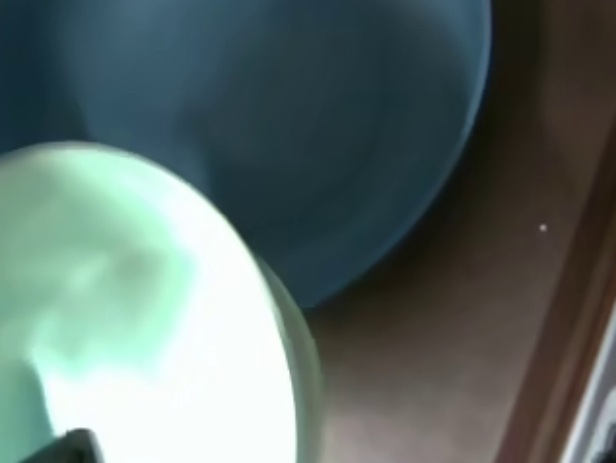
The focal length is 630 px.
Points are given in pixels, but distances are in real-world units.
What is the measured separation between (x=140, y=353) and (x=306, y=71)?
0.147 m

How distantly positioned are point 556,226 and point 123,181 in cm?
16.2

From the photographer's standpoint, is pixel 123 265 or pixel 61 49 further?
pixel 61 49

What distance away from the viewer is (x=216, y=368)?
16.6 centimetres

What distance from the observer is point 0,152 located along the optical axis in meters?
0.257

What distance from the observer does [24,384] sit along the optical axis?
181 millimetres

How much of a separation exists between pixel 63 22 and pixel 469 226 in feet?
0.637

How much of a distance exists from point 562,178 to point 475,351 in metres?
0.074

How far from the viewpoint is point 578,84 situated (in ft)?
0.788

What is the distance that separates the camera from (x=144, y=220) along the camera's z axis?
0.164 metres

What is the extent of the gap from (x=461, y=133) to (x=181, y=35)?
0.149 metres

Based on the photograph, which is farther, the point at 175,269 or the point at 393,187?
the point at 393,187

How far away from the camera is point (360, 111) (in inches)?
10.20

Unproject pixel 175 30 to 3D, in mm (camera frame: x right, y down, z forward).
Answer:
(-59, -90, 289)

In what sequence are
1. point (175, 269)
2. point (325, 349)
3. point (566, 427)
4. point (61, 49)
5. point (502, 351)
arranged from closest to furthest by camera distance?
point (175, 269), point (566, 427), point (502, 351), point (325, 349), point (61, 49)

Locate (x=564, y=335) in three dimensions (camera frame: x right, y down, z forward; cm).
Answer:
(9.5, 3.8, 22.6)

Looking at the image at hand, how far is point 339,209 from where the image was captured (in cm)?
25.1

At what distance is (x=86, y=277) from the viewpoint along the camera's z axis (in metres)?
0.177

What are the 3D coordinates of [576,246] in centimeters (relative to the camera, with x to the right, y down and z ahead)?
(10.1, 0.5, 23.1)

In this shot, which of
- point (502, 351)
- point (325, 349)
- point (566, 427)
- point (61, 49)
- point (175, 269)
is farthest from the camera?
point (61, 49)

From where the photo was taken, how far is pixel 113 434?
17.7 centimetres

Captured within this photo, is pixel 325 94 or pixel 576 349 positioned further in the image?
pixel 325 94
